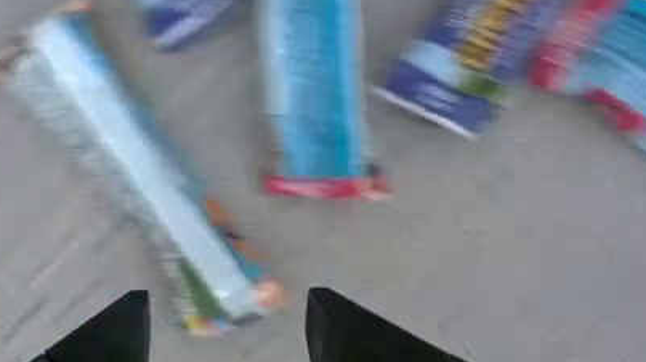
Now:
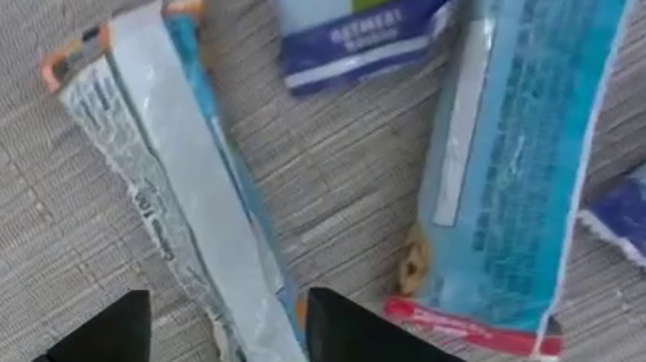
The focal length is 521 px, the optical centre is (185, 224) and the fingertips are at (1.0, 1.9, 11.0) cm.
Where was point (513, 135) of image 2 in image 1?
[306, 43]
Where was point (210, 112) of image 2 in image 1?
[111, 75]
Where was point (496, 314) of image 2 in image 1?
[333, 170]
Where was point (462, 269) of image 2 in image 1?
[301, 144]
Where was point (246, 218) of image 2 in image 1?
[155, 144]
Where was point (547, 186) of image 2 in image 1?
[337, 72]
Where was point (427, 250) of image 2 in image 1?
[277, 137]
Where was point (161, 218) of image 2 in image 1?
[95, 156]
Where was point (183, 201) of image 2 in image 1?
[105, 138]
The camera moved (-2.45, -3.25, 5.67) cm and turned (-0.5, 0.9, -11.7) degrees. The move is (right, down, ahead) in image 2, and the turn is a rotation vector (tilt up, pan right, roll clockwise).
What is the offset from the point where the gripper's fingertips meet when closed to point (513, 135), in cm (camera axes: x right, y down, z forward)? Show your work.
In image 1: (306, 43)
Lens distortion: small
With the camera's turn undone = (306, 43) rotated by (0.5, -0.9, 11.7) degrees = (332, 66)
Parallax in x = 332 - 513 = -181 px
Pixels from centre = 332 - 185 = 147 px
Depth = (focal length * move right - pixels from centre * move ahead) / parallax = (521 * (-2.45) - 147 * 5.67) / (-181) = (-1276.45 - 833.49) / (-181) = -2109.94 / (-181) = 11.7 cm
Right of the camera = (x - centre x) * depth / focal length = (513 - 185) * 11.7 / 521 = 7.4 cm
Down from the camera = (y - centre y) * depth / focal length = (135 - 224) * 11.7 / 521 = -2.0 cm
Offset = (right, down, depth) - fingertips = (7.4, -2.0, 11.7) - (1.0, 1.9, 11.0) = (6.4, -3.9, 0.7) cm
Between the fingers? no
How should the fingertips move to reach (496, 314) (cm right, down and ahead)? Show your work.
In image 1: (333, 170)
Lens distortion: small
With the camera's turn undone = (333, 170) rotated by (0.5, -0.9, 11.7) degrees = (333, 196)
Parallax in x = 333 - 496 = -163 px
Pixels from centre = 333 - 185 = 148 px
Depth = (focal length * move right - pixels from centre * move ahead) / parallax = (521 * (-2.45) - 148 * 5.67) / (-163) = (-1276.45 - 839.16) / (-163) = -2115.61 / (-163) = 13.0 cm
Right of the camera = (x - centre x) * depth / focal length = (496 - 185) * 13.0 / 521 = 7.8 cm
Down from the camera = (y - centre y) * depth / focal length = (314 - 224) * 13.0 / 521 = 2.2 cm
Offset = (right, down, depth) - fingertips = (7.8, 2.2, 13.0) - (1.0, 1.9, 11.0) = (6.8, 0.3, 2.0) cm
Between the fingers? no
